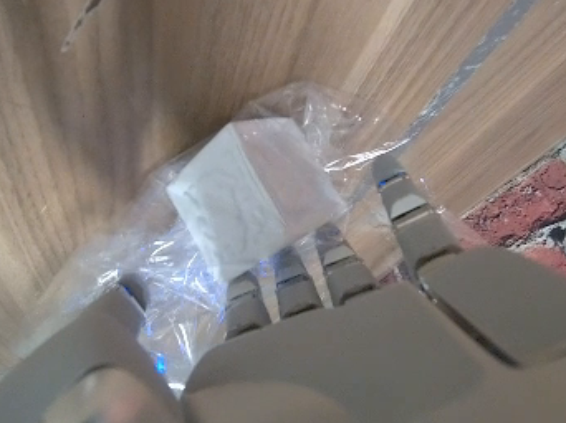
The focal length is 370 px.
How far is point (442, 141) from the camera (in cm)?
19.9
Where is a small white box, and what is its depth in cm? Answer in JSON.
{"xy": [239, 197], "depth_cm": 11.4}
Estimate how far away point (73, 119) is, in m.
0.114
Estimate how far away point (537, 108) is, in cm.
20.4
